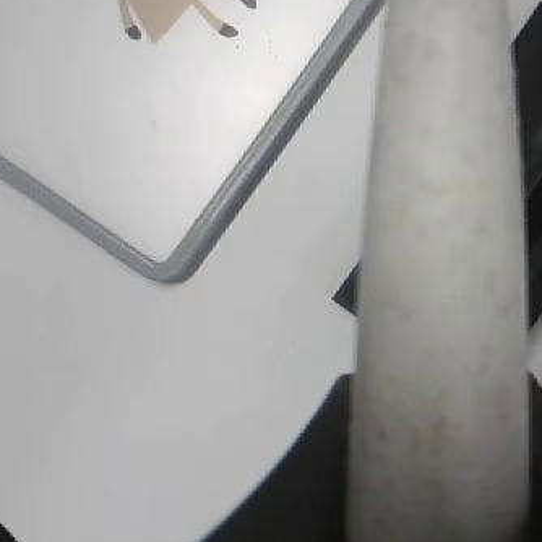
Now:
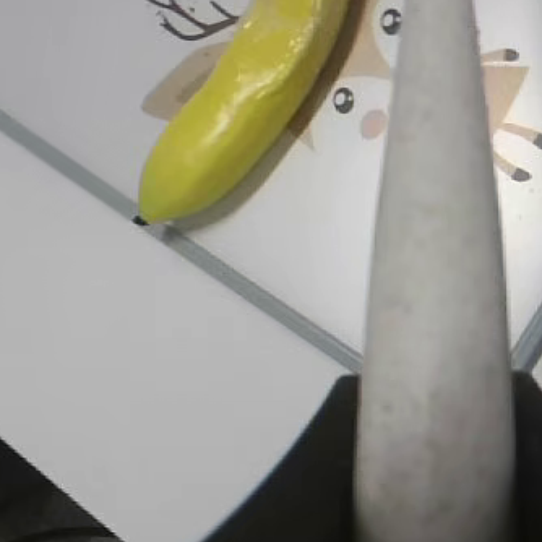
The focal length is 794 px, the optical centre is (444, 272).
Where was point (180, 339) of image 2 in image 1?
out of view
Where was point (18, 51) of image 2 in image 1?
out of view
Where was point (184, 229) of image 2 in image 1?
out of view
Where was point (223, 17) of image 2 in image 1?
out of view
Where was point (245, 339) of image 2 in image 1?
out of view
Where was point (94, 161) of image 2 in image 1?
out of view
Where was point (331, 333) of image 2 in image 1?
[30, 173]
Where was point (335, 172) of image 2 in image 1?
[36, 9]
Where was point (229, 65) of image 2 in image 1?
out of view
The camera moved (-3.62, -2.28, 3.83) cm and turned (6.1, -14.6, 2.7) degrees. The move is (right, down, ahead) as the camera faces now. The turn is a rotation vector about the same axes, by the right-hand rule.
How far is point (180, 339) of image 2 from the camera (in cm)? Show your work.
Match in image 1: out of view, so can't triangulate
Depth ≈ 35.0 cm
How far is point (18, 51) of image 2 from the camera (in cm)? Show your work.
Match in image 1: out of view, so can't triangulate
Depth ≈ 37.6 cm
